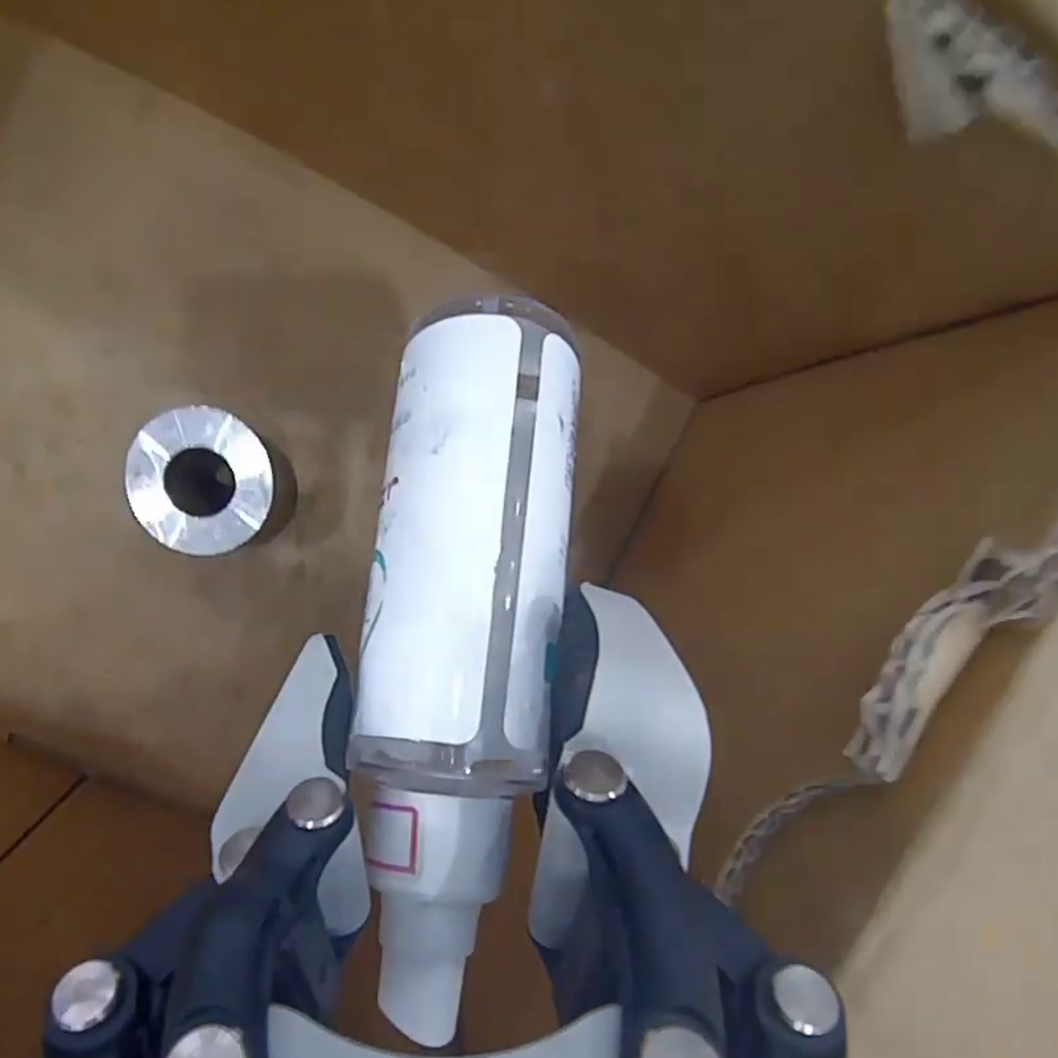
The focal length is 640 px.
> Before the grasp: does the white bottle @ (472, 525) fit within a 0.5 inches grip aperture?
no
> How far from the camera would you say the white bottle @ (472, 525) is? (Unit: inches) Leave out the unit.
4.4
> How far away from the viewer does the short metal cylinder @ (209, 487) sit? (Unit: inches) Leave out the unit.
7.9
